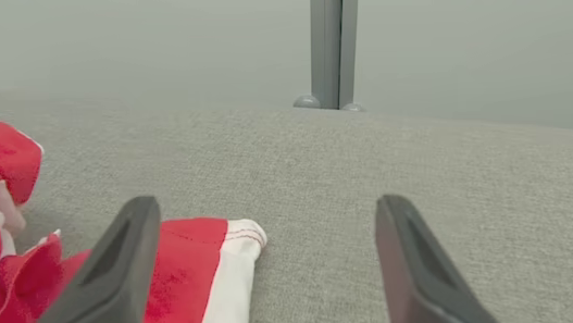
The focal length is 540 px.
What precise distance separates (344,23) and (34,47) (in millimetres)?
485

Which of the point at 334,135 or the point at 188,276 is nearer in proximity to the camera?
the point at 188,276

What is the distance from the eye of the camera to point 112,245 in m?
0.090

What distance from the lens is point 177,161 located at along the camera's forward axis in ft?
1.073

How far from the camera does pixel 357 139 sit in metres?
0.359

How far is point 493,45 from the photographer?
2.104ft

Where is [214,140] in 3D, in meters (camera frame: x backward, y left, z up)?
(-0.355, 0.048, 0.014)

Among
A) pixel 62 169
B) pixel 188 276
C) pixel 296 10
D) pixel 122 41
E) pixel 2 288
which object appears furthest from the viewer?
pixel 122 41

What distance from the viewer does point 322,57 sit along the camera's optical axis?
28.38 inches

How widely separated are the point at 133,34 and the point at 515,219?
63.3 cm

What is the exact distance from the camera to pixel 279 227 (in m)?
0.264

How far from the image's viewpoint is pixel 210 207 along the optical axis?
280 mm

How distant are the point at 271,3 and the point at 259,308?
54.8cm

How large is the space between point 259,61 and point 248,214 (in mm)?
498

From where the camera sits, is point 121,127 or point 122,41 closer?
point 121,127

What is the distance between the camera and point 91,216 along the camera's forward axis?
0.274 meters

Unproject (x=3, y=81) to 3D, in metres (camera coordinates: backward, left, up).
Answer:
(-0.861, 0.469, 0.134)

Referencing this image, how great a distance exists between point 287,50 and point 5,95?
377mm

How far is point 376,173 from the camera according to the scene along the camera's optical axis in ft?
1.028

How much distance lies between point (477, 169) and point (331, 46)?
42.5 cm

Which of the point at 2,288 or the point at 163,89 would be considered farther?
the point at 163,89

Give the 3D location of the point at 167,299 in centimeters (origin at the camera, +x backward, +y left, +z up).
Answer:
(-19.9, 4.5, -5.2)

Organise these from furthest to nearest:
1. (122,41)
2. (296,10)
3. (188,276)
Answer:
1. (122,41)
2. (296,10)
3. (188,276)
